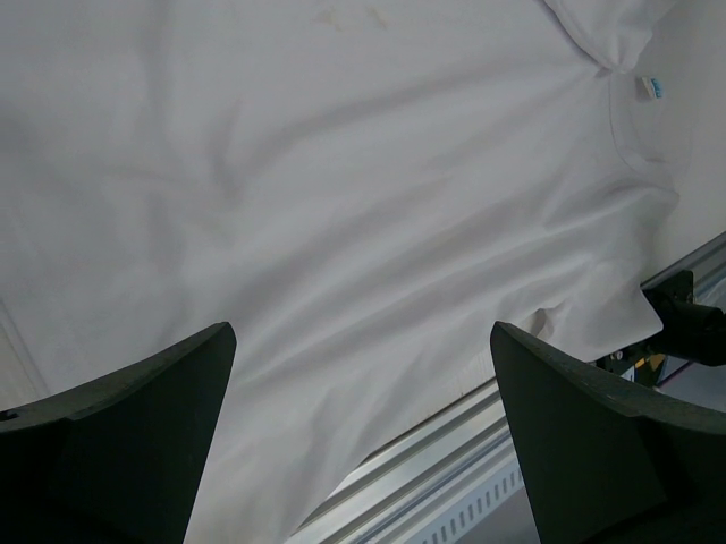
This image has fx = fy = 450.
* **farther of the spot at pixel <182, 526> and the spot at pixel <489, 85>:** spot at pixel <489, 85>
* **closer to camera (the spot at pixel <592, 520> vs the spot at pixel <285, 118>):** spot at pixel <592, 520>
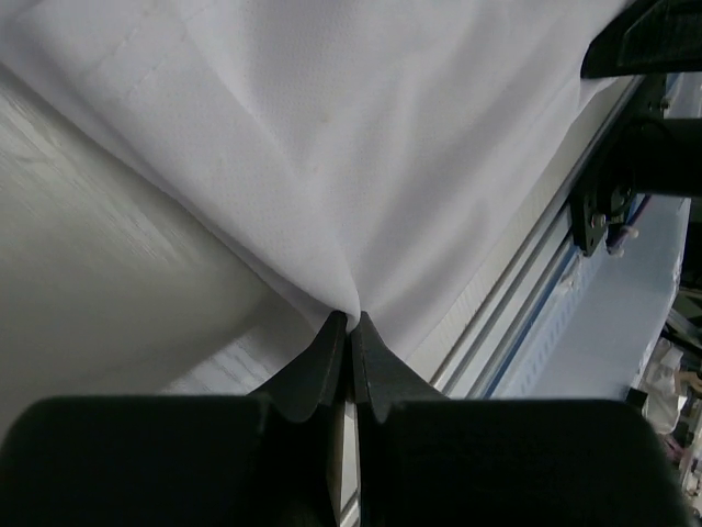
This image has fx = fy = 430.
* **farther of the spot at pixel <535, 373> and the spot at pixel <74, 31>:** spot at pixel <535, 373>
* **closer to camera (the spot at pixel <71, 463> vs the spot at pixel <450, 311>):** spot at pixel <71, 463>
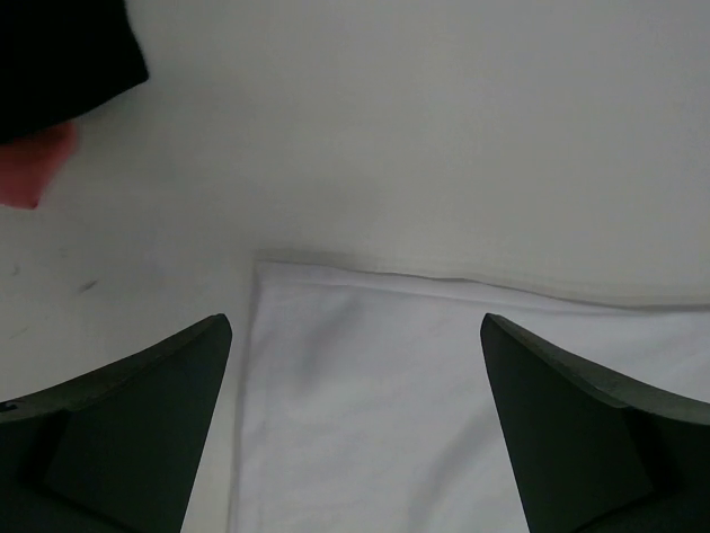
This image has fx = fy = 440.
* **farther of the spot at pixel <354, 176> and the spot at pixel <38, 172>:** spot at pixel <354, 176>
* **closer to camera (the spot at pixel <587, 15> vs the spot at pixel <300, 65>):** spot at pixel <300, 65>
